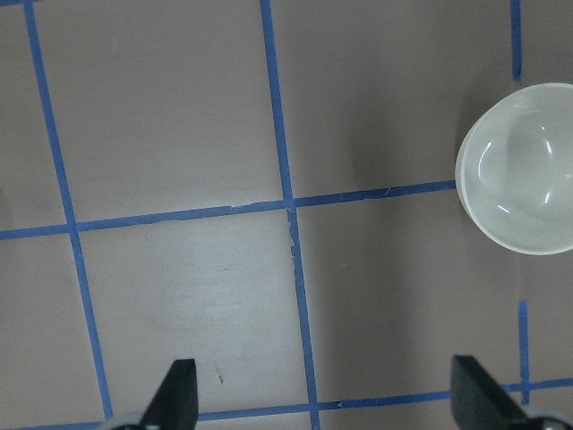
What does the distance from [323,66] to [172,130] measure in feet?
0.554

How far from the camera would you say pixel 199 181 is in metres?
0.441

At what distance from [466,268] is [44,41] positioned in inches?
19.71

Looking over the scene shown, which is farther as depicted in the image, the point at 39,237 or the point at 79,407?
the point at 79,407

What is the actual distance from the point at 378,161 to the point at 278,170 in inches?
4.10

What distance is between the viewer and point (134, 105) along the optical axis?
0.431 meters

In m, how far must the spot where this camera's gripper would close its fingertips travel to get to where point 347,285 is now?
0.299

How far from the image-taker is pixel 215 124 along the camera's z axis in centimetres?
43.2

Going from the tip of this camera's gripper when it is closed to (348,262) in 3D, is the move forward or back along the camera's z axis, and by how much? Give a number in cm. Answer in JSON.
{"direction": "forward", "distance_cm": 29.0}

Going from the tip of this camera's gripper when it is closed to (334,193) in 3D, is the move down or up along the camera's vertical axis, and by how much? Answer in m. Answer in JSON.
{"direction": "up", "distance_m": 0.083}

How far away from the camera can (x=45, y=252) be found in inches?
18.07

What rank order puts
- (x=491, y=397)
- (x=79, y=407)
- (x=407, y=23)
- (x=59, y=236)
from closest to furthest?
1. (x=491, y=397)
2. (x=407, y=23)
3. (x=59, y=236)
4. (x=79, y=407)

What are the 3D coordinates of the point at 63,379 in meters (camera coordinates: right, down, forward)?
(-0.263, 0.190, 0.482)

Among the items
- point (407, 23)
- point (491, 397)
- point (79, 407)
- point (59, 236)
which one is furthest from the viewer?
point (79, 407)

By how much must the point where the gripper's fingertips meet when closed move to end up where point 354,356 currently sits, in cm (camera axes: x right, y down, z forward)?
(6.1, 10.0, 30.7)

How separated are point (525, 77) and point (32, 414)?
0.663m

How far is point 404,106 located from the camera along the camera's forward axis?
0.423 metres

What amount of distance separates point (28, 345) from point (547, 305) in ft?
1.919

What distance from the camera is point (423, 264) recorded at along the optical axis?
44.8cm

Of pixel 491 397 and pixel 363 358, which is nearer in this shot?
pixel 491 397

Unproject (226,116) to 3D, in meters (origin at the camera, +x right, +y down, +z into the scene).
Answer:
(-0.065, -0.103, 0.430)

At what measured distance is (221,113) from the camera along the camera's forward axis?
429 mm

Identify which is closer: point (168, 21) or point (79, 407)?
point (168, 21)

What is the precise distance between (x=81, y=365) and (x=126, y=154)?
25.1 cm

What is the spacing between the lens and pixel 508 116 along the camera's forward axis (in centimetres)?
41.1

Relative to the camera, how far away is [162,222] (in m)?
0.450

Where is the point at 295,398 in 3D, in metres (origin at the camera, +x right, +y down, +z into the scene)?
(0.008, 0.209, 0.477)
